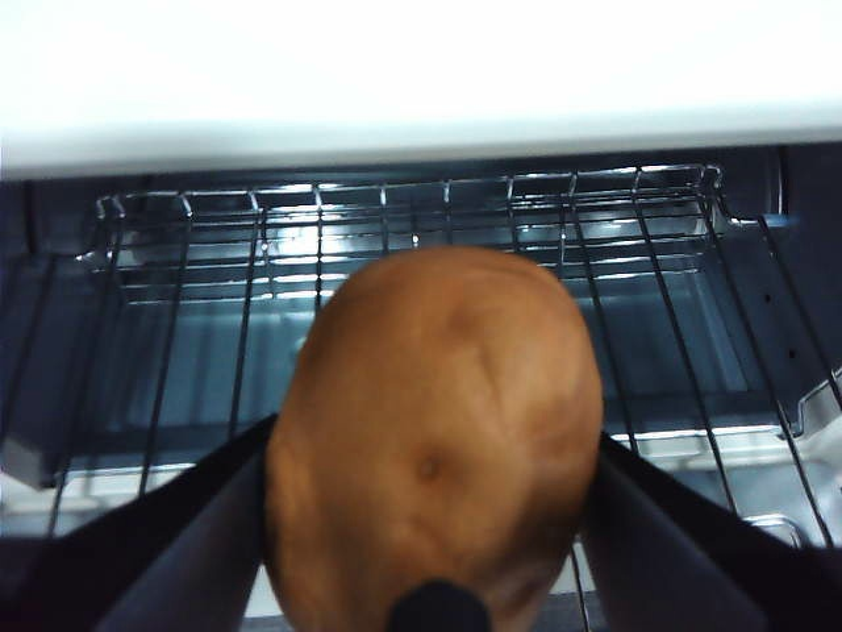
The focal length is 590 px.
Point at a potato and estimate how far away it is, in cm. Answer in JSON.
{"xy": [430, 453], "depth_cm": 8.3}
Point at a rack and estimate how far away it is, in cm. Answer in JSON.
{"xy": [636, 236], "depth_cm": 25.3}
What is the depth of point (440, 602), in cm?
7.0
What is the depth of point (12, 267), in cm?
18.9
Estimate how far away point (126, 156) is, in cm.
7.2
